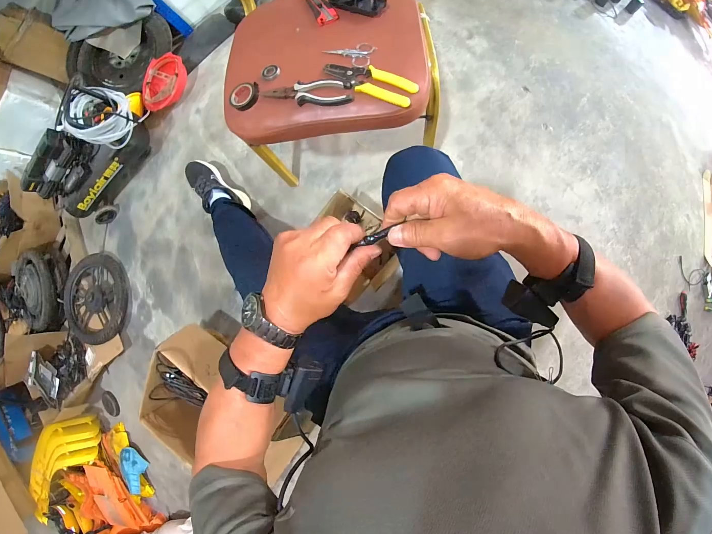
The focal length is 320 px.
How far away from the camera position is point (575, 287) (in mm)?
252

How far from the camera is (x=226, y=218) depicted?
2.701 feet

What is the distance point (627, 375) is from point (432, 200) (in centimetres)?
24.1

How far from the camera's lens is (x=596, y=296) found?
239 mm

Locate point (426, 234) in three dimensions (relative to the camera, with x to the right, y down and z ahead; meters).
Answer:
(0.062, -0.029, 0.269)

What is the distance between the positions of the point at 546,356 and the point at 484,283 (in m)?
0.64

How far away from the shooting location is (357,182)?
3.014 ft

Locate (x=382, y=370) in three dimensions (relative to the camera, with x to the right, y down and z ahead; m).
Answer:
(0.028, 0.113, 0.331)

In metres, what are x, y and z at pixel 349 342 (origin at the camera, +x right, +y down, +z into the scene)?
(-0.011, 0.122, 0.501)

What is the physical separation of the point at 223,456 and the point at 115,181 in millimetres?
1178

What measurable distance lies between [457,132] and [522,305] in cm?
74.9

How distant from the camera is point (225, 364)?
302 mm

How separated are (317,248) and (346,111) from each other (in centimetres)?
32.2

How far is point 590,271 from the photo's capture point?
236mm

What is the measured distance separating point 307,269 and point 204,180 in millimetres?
770

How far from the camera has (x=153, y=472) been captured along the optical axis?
3.662ft

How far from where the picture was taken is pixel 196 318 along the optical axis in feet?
3.27

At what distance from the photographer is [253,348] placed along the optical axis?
0.30 m
